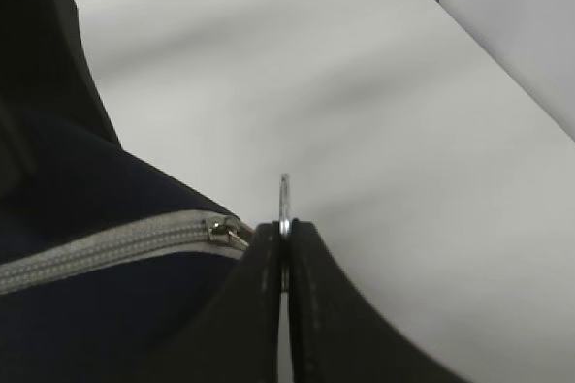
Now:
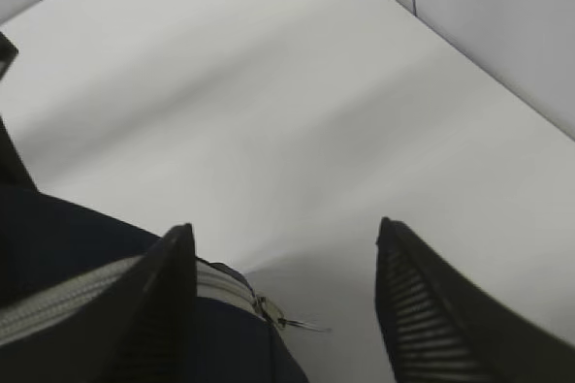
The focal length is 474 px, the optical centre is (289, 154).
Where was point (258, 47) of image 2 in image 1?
[272, 13]
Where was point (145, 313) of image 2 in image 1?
on the gripper
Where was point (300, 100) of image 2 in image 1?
[312, 75]
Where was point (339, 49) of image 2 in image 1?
[359, 29]
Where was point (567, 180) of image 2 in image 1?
out of view
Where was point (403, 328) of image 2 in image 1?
on the gripper
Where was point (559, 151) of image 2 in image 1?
[573, 164]
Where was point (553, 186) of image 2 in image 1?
[564, 198]
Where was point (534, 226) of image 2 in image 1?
[543, 235]
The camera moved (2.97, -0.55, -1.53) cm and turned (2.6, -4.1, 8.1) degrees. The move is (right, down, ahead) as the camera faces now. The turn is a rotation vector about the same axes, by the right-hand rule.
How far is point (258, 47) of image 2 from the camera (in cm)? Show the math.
Same point in image 1: (272, 13)
Lens distortion: small
Without the rotation = (272, 13) rotated by (-2.6, 4.1, -8.1) degrees = (288, 38)
Shift in x = 288 - 258 = 30 px
Pixels from centre = 288 - 289 = -1 px
Depth = (focal length * move right - pixels from centre * move ahead) / shift = (474 * 2.97 - (-1) * (-1.53)) / 30 = (1407.78 - 1.53) / 30 = 1406.25 / 30 = 46.9 cm
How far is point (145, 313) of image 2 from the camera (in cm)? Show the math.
Same point in image 1: it moves with the camera, so can't triangulate
Depth ≈ 8.2 cm
